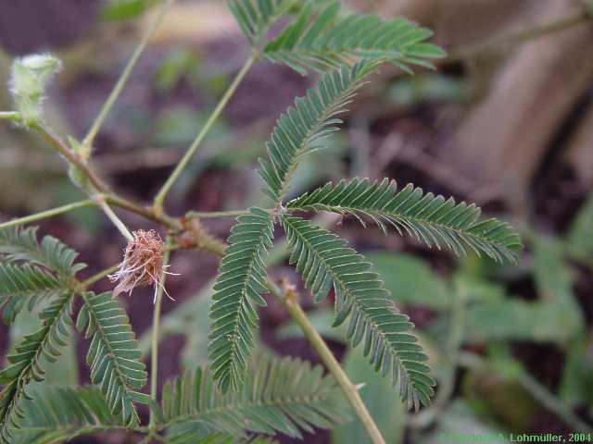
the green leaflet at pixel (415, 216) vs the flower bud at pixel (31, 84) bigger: the green leaflet
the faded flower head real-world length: 13 millimeters
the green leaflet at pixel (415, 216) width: 9 millimeters
